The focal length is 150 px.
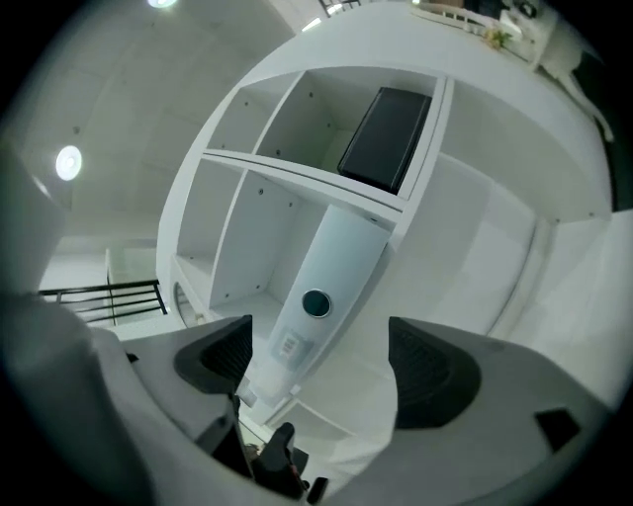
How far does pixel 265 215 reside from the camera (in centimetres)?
39.8

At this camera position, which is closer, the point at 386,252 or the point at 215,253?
the point at 386,252

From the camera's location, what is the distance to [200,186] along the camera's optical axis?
45.3 cm

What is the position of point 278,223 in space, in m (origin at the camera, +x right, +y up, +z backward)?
(-0.128, 0.079, -0.461)

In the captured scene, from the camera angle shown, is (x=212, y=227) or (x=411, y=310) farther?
(x=212, y=227)

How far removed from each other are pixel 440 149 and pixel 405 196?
36.4cm

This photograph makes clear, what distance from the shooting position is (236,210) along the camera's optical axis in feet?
1.03

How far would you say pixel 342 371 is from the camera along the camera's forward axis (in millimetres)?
387

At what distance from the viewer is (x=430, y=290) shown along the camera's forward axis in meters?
0.36

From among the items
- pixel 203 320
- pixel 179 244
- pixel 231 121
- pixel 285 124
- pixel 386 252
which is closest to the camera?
pixel 386 252

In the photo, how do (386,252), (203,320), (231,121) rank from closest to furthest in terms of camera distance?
(386,252) → (203,320) → (231,121)

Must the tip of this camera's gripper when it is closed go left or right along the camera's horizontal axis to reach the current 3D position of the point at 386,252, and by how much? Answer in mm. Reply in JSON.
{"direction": "right", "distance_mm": 93}

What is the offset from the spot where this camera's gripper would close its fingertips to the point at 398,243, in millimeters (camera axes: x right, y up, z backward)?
(107, 59, -70)

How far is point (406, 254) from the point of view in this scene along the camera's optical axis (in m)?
0.39

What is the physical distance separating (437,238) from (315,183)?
372 millimetres

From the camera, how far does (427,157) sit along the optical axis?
15.4cm

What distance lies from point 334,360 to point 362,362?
0.344 feet

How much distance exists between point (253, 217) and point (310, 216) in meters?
0.19

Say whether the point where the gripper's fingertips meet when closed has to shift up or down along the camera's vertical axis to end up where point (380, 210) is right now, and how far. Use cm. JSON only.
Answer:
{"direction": "up", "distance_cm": 10.2}

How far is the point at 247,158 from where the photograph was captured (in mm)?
286

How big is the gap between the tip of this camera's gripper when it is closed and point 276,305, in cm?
47.0

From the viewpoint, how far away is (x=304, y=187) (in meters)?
0.25

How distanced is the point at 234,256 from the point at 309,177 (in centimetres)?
28.8

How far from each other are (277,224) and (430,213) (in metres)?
0.46

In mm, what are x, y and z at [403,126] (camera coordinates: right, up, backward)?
(127, 184, -170)

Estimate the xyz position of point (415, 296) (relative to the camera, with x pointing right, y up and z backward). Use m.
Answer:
(0.279, -0.140, -0.376)

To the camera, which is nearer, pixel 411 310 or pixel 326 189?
pixel 326 189
